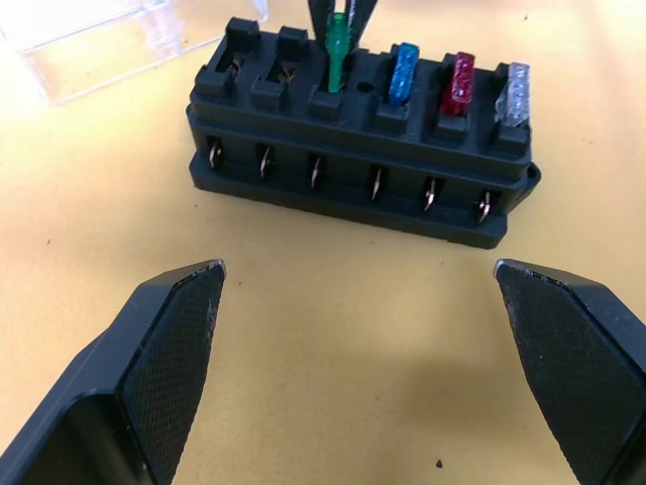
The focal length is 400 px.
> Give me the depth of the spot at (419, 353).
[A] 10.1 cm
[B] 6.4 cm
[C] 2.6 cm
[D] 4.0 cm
A
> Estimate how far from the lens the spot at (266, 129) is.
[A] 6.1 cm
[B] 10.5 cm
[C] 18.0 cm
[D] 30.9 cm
B
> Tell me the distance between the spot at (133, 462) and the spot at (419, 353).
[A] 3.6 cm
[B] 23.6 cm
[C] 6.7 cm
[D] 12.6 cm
C
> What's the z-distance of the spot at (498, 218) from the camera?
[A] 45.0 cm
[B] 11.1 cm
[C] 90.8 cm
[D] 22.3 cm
B
